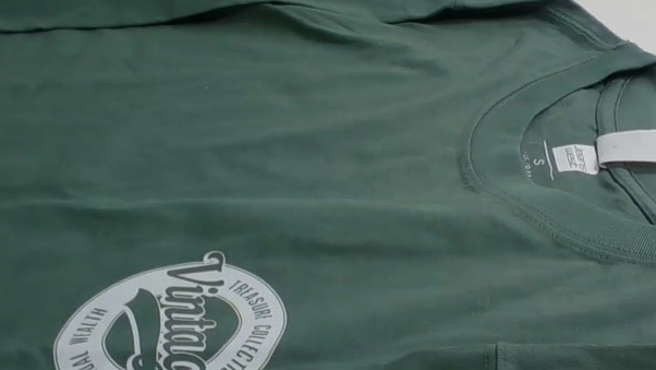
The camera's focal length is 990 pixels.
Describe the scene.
A dark green shirt is spread out flat, seen sideways with its collar toward the right. A round white printed design with lettering is on the fabric at the lower left. A pale surface shows in the top right corner.
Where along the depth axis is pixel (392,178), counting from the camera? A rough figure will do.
Approx. 44 cm.
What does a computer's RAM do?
Temporarily holds data in use
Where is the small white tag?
Inside the shirt's collar
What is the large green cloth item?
It is a green shirt with a round neckline.
